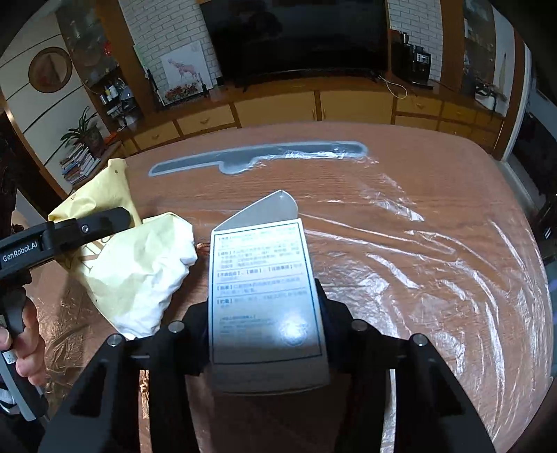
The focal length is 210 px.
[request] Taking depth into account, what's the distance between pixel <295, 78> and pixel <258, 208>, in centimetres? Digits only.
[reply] 163.8
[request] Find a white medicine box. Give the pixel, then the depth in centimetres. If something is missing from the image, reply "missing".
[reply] <261, 289>, 8.3 centimetres
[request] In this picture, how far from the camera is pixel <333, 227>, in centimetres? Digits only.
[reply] 14.8
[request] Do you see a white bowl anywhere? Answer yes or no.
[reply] No
